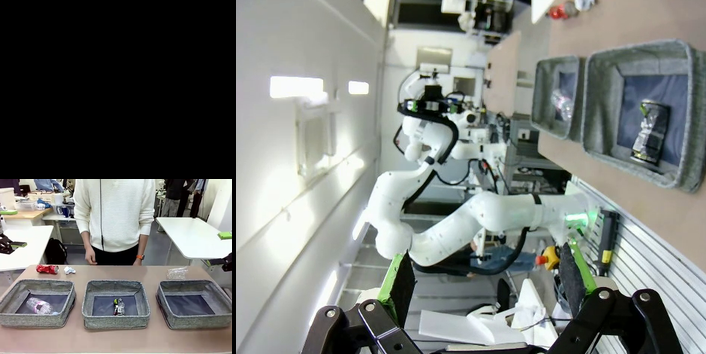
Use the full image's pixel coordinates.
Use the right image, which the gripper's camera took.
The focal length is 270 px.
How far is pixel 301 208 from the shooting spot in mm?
2356

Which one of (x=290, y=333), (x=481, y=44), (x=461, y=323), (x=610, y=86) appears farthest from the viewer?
(x=481, y=44)

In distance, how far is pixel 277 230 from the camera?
191.8 centimetres

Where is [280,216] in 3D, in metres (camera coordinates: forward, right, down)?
(1.950, -1.643, 0.331)

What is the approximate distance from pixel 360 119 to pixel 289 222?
8.212ft

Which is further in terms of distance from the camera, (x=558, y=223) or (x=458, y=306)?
(x=458, y=306)

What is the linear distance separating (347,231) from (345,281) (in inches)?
29.36

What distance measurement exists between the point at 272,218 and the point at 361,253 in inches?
91.58

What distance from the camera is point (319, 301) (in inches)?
100.73

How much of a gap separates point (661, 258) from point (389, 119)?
5502 millimetres

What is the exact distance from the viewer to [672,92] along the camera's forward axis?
0.375 meters

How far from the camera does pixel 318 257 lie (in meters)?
2.710

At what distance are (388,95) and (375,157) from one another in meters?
1.280

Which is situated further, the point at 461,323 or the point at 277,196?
the point at 277,196

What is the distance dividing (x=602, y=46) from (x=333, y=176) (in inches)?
133.17

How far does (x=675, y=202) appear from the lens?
376mm

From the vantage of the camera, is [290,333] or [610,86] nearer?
[610,86]

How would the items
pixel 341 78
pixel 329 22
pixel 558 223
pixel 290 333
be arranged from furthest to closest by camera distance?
pixel 341 78, pixel 329 22, pixel 290 333, pixel 558 223

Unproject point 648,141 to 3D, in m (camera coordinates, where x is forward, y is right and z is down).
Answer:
(0.399, 0.301, -0.061)

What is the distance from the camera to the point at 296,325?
1.980 meters

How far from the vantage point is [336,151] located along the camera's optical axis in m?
3.323

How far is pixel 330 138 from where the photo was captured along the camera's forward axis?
306.9 centimetres

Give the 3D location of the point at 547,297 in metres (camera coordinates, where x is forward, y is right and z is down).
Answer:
(1.060, 0.327, 0.509)
